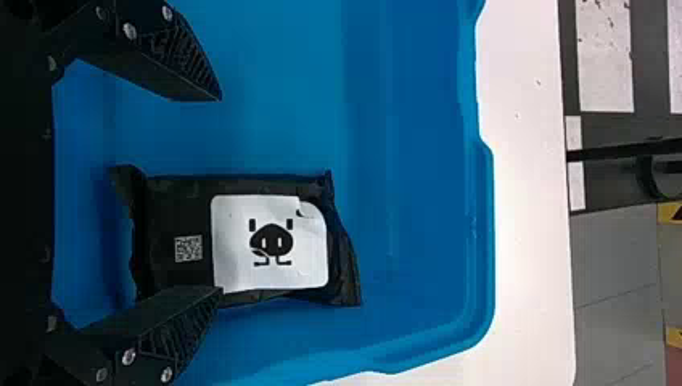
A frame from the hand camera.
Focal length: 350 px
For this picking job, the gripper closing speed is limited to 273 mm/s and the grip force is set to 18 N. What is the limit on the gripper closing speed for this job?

The gripper closing speed is limited to 273 mm/s.

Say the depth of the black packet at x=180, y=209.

18.7cm

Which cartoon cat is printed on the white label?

It resembles a pig's face, not a cat.

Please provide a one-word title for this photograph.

Package

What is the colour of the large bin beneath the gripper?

The bin is blue.

